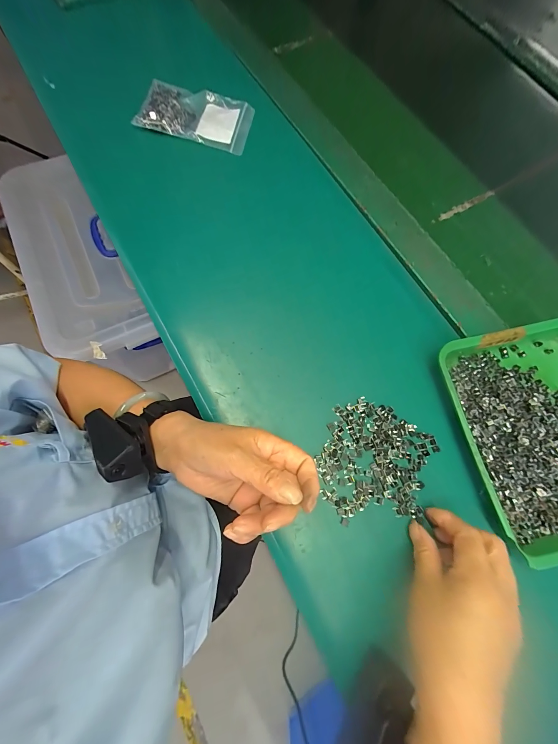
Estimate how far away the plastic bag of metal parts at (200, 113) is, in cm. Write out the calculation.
Opposite edges: (144, 100), (249, 131)
Physical size ≈ 15.4 cm
Size in pixels = sqrt((249 - 144)^2 + (131 - 100)^2) = 109 px
Focal length ≈ 280 px
Depth = focal length * physical size / size in pixels = 280 * 15.4 / 109 = 39.6 cm
